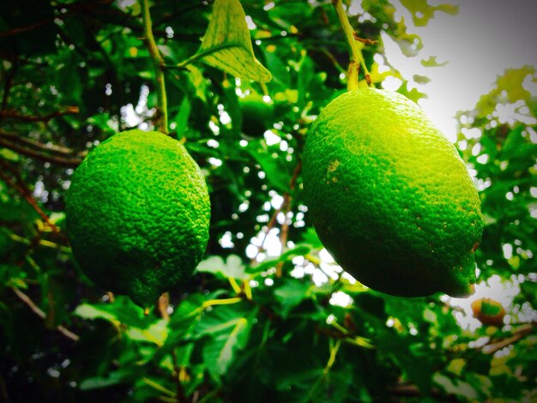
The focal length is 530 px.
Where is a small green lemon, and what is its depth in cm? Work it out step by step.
Location: (392, 196)
Endpoints: (334, 100), (454, 296)
Size in pixels = √((454 − 334)² + (296 − 100)²) = 230 px
True size ≈ 8.6 cm
Depth = focal length × true size ÷ size in pixels = 530 × 8.6 ÷ 230 = 19.8 cm
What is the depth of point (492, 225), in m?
0.362
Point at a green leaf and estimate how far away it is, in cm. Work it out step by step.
Location: (224, 336)
Endpoints: (210, 373), (235, 304)
Size in pixels = √((235 − 210)² + (373 − 304)²) = 73 px
True size ≈ 4.8 cm
Depth = focal length × true size ÷ size in pixels = 530 × 4.8 ÷ 73 = 34.8 cm
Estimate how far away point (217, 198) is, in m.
0.473
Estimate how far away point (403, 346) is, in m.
0.338
